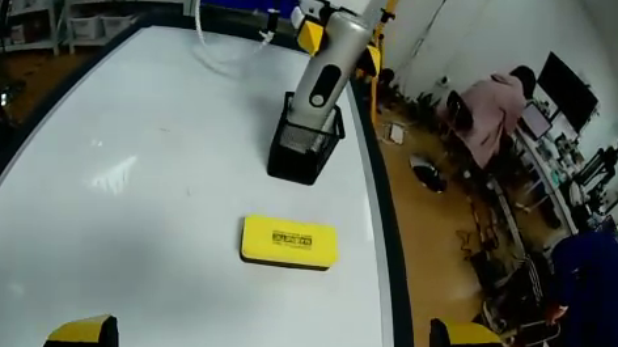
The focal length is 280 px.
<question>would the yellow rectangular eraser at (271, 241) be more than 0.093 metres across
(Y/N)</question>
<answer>N</answer>
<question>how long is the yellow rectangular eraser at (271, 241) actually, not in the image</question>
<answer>0.108 metres.</answer>
